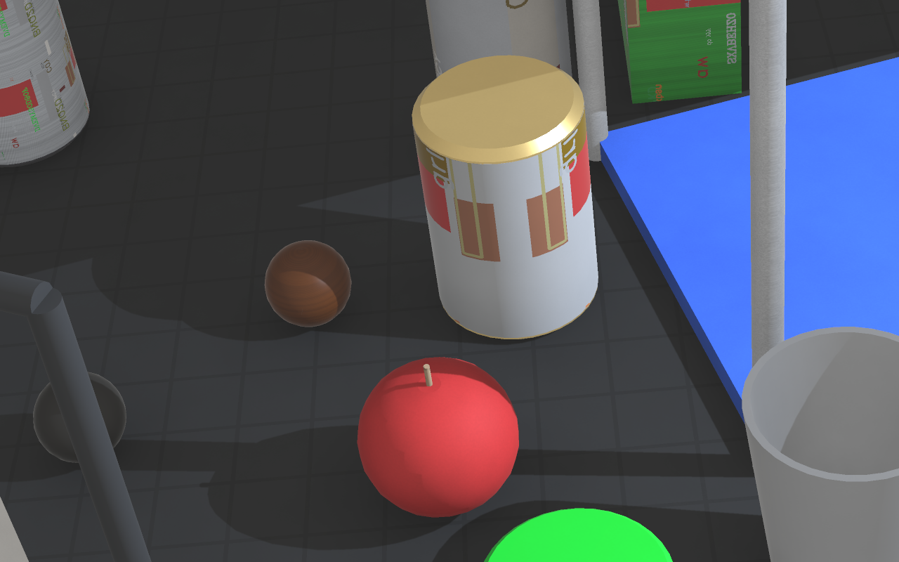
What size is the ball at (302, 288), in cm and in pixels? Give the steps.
Real span ~ 3.9 cm
Edge pixels: (277, 314), (338, 253)
Span in pixels = sqrt((338 - 277)**2 + (314 - 253)**2) = 86 px
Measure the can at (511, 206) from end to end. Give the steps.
Real span ~ 12.6 cm
Edge pixels: (490, 56), (530, 337)
Span in pixels = sqrt((530 - 490)**2 + (337 - 56)**2) = 284 px
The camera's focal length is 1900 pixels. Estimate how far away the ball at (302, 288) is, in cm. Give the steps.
Distance = focal length * real span / span in pixels = 1900 * 3.9 / 86 = 86.2 cm
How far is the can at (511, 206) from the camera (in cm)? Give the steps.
Distance = focal length * real span / span in pixels = 1900 * 12.6 / 284 = 84.3 cm
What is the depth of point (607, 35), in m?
1.028
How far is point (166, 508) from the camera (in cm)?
80.8
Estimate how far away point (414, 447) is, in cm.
74.8
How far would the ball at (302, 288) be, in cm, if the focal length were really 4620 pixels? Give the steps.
Distance = focal length * real span / span in pixels = 4620 * 3.9 / 86 = 209.5 cm
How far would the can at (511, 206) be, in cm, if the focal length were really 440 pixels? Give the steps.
Distance = focal length * real span / span in pixels = 440 * 12.6 / 284 = 19.5 cm
